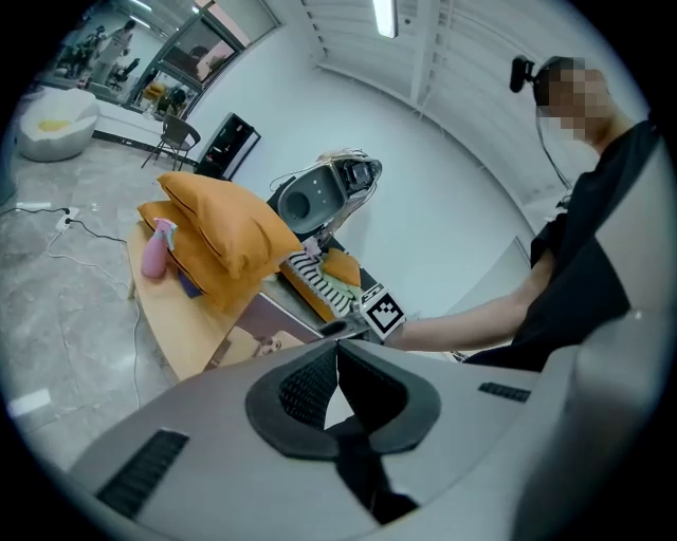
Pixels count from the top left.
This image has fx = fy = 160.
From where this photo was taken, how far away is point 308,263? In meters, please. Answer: 1.495 m
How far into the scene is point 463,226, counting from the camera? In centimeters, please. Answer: 158.3 cm
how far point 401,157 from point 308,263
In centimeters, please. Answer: 171.7 cm
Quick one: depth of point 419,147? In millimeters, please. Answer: 1608 mm
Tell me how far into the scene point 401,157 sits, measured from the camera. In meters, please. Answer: 1.687 m
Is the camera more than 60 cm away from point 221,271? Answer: No
